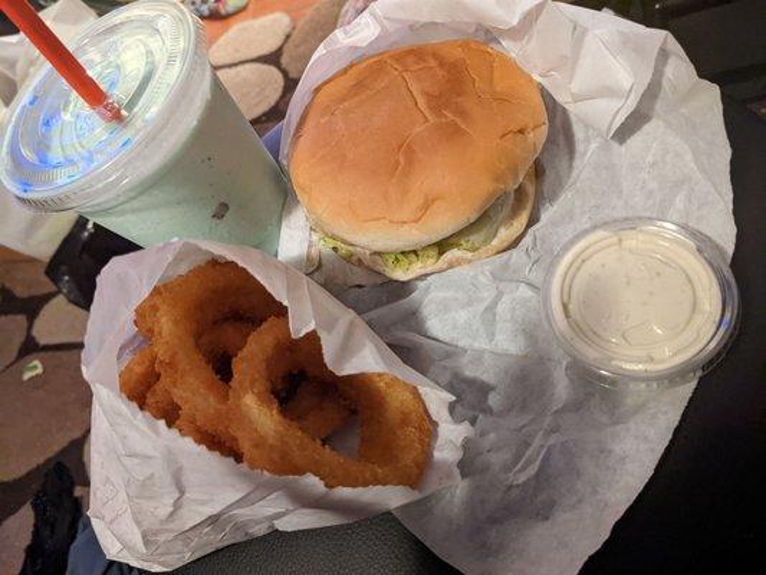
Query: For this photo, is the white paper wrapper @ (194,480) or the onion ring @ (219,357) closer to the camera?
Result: white paper wrapper
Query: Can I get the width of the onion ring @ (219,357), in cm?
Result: 8.9
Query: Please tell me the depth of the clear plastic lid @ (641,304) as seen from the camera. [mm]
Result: 450
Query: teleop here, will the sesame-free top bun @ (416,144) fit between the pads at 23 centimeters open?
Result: Yes
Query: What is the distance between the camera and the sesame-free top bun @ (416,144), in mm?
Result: 468
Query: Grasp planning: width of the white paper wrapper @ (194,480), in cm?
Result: 13.7
